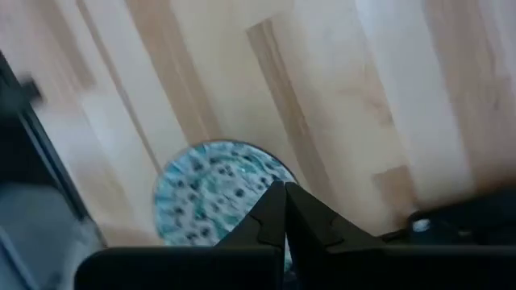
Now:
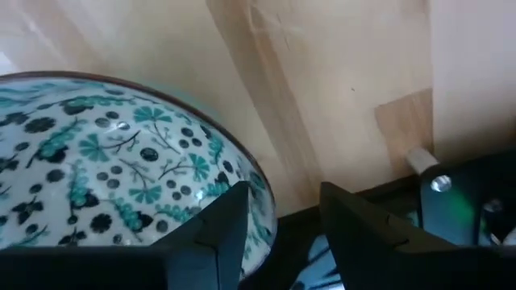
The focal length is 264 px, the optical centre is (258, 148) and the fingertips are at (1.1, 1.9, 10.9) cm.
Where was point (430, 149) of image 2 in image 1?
[417, 207]
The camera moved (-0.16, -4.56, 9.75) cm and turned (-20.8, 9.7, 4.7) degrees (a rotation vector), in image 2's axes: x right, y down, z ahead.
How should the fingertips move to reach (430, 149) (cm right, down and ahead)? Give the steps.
Match in image 1: (417, 207)
Lens distortion: small
Without the rotation = (417, 207) rotated by (20.8, -9.7, -4.7) degrees = (360, 99)
Disparity in x = 360 − 430 = -70 px
Pixels from centre = 360 − 258 = 102 px
Depth = (focal length × move right − pixels from centre × move ahead) / disparity = (264 × (-0.16) − 102 × 9.75) / (-70) = (-42.24 − 994.5) / (-70) = -1036.74 / (-70) = 14.8 cm
Right of the camera = (x − centre x) × depth / focal length = (430 − 258) × 14.8 / 264 = 9.6 cm
Down from the camera = (y − centre y) × depth / focal length = (149 − 148) × 14.8 / 264 = 0.1 cm
Offset = (right, down, depth) − fingertips = (9.6, 0.1, 14.8) − (1.1, 1.9, 10.9) = (8.5, -1.8, 3.9) cm
Would the fingertips close on that exact spot? no
